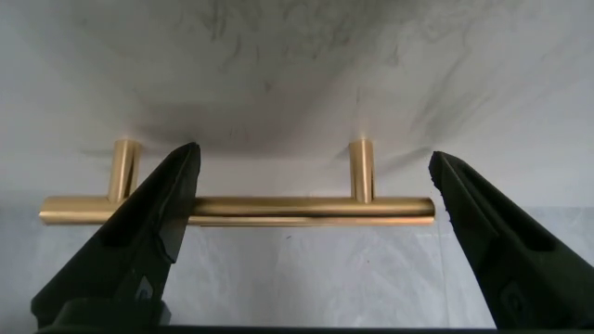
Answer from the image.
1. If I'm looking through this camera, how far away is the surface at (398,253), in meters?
Approx. 0.494 m
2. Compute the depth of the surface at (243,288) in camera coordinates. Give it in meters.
Approx. 0.480 m
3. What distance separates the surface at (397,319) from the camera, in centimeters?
Approx. 47.5 cm
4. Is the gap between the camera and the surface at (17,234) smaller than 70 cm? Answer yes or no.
Yes
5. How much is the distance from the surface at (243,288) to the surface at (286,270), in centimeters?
Approx. 7.3 cm
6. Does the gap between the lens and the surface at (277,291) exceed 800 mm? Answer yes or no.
No
